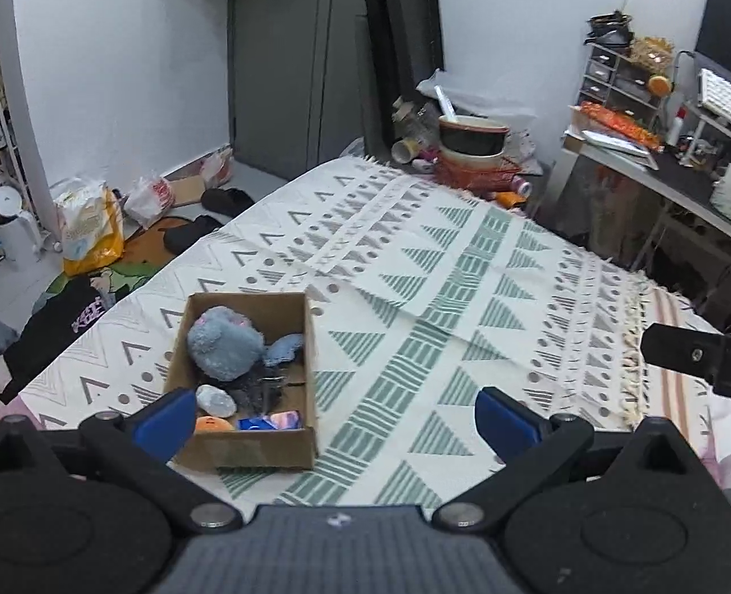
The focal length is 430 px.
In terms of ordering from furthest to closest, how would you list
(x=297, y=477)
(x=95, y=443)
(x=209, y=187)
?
1. (x=209, y=187)
2. (x=297, y=477)
3. (x=95, y=443)

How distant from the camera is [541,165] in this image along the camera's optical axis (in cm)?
122.7

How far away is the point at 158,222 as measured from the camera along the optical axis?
1.510m

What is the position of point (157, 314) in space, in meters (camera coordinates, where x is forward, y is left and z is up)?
(0.600, 0.320, -0.028)

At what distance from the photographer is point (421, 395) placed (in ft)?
1.807

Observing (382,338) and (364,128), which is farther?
(364,128)

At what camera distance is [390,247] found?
0.782 metres

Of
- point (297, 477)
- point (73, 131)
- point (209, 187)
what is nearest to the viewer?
point (297, 477)

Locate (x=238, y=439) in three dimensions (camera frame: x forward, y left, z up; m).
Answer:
(0.386, 0.123, -0.140)

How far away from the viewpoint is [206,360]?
0.470 meters

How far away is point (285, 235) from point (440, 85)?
61.5 cm

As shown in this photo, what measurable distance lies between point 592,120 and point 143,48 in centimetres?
149.8

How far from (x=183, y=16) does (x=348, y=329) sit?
4.861 feet

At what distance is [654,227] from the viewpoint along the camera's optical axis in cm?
99.3

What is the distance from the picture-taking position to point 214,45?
1.509m

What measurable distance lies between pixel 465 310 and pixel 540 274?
200mm

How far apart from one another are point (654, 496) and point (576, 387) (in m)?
0.598

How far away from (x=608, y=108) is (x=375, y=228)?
28.98 inches

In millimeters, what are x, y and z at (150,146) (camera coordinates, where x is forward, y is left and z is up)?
(1484, 861, 608)

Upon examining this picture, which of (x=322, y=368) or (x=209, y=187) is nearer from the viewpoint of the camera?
(x=322, y=368)

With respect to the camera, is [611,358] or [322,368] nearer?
[322,368]

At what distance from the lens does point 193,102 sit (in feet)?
5.183

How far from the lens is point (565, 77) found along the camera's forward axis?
3.399 ft
